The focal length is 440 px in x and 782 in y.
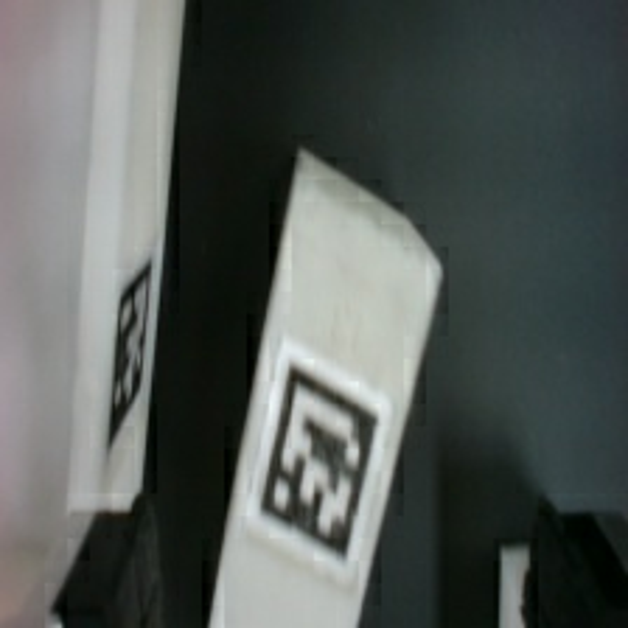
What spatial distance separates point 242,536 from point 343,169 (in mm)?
56

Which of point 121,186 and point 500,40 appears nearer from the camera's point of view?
point 121,186

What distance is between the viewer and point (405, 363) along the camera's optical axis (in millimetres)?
88

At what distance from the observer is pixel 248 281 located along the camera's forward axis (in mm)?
116

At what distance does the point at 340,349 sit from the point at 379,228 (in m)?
0.015

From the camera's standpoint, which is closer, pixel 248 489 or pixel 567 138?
pixel 248 489

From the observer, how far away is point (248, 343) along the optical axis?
0.390 ft

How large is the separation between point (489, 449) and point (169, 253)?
0.093 metres

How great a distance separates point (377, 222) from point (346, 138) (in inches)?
1.25

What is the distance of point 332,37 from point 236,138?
0.027 metres

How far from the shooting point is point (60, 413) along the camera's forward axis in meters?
0.118

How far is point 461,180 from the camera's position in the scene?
4.54 inches

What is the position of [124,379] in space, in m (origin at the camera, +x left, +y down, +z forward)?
(0.042, 0.009, 0.097)

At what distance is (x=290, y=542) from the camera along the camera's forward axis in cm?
9.4

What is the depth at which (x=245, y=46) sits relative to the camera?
10.8cm

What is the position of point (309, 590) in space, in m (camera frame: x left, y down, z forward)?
(0.002, 0.034, 0.095)

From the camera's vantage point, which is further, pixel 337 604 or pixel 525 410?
pixel 525 410

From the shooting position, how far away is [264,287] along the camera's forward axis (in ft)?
0.384

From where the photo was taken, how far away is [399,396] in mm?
89

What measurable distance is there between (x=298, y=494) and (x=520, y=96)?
0.079m

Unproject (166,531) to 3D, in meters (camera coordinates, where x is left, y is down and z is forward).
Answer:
(0.043, 0.035, 0.125)
